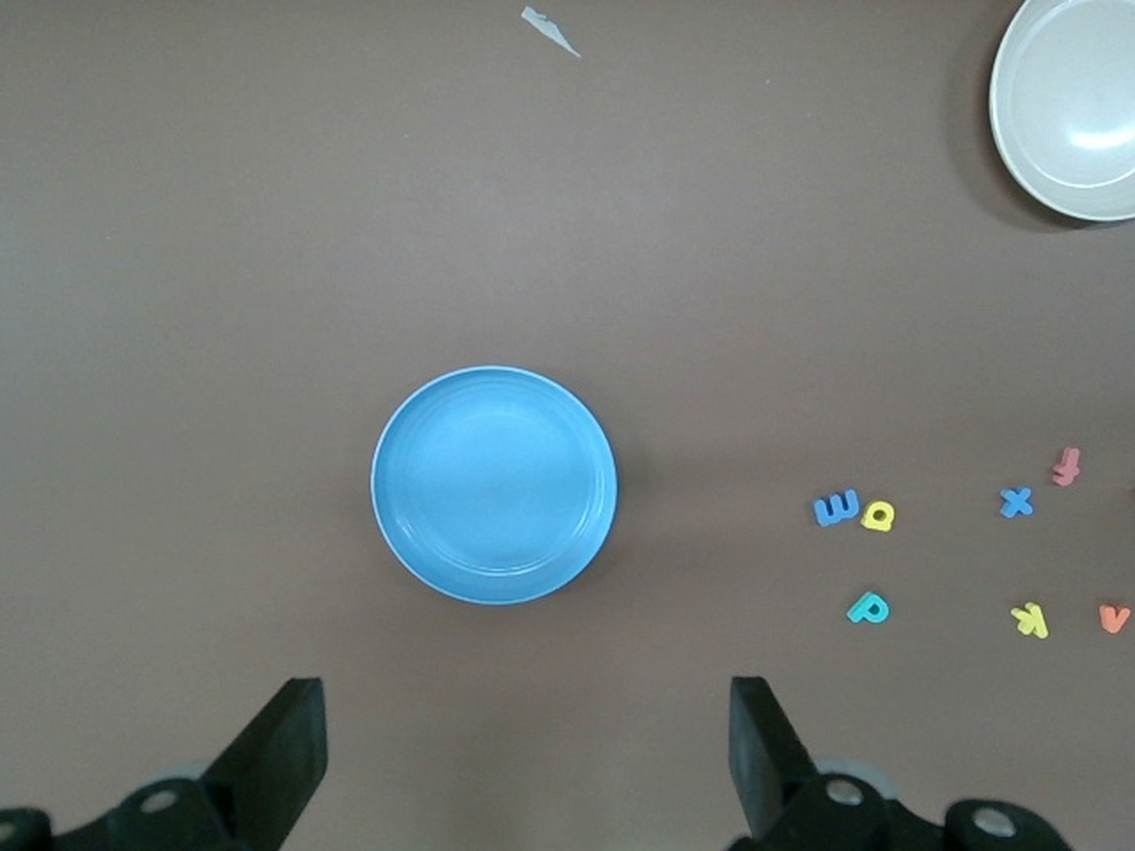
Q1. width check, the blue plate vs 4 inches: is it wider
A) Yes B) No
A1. A)

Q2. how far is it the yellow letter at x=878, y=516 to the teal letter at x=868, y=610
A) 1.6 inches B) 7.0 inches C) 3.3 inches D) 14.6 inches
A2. C)

